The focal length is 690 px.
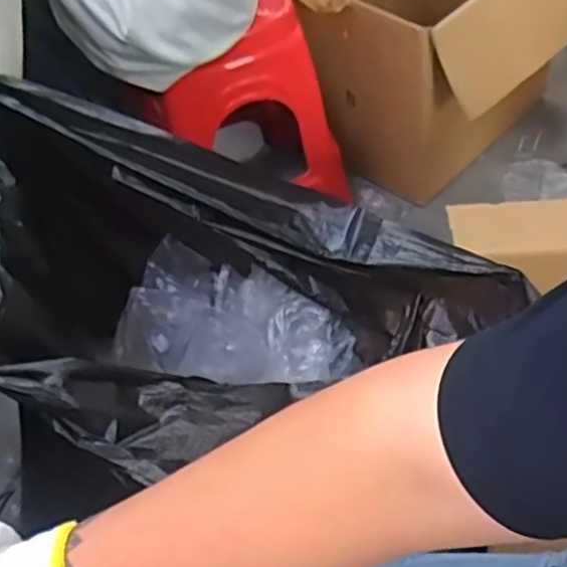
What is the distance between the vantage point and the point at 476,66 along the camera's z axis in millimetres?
1621

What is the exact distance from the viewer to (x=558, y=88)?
169.3cm

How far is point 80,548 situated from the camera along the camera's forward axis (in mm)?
361

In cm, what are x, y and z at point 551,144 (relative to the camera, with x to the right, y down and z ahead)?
(62.5, -32.0, 160.2)

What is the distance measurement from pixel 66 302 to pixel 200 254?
0.297 m

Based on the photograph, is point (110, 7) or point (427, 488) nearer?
point (427, 488)

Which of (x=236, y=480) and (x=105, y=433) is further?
(x=105, y=433)

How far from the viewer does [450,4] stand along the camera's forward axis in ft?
5.219

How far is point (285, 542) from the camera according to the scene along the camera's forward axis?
325 millimetres

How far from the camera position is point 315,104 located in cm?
133.5

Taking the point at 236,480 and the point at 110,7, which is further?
the point at 110,7

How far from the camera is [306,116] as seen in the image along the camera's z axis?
1.336m

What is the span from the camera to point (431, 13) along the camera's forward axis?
1.638 metres

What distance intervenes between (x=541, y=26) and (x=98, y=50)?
0.933 meters

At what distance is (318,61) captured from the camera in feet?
4.871

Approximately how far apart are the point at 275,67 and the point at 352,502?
1072 mm

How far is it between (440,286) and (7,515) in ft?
2.516

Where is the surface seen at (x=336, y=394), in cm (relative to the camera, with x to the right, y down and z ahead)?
(2.6, 5.5, 33.6)

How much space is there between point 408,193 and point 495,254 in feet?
2.218

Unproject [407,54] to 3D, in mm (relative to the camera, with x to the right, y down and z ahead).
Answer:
(232, -413, 1311)

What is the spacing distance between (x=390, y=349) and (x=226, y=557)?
503 mm

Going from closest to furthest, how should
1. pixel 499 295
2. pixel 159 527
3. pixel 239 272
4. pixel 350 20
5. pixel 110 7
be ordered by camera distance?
1. pixel 159 527
2. pixel 499 295
3. pixel 239 272
4. pixel 110 7
5. pixel 350 20

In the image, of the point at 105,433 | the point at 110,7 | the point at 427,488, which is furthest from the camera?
the point at 110,7
